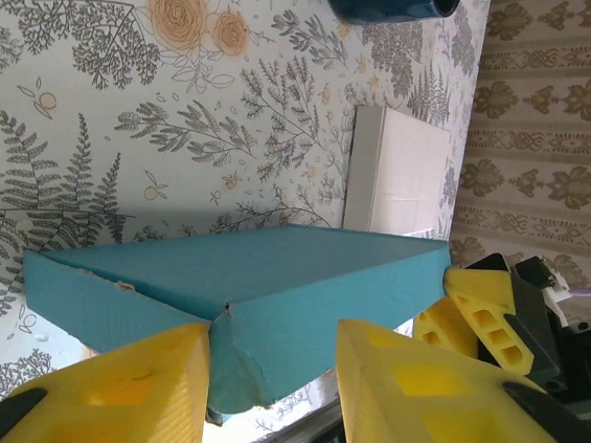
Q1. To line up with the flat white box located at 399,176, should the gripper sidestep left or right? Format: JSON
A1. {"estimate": "right"}

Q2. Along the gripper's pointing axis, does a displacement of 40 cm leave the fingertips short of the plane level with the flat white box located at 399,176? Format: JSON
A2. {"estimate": false}

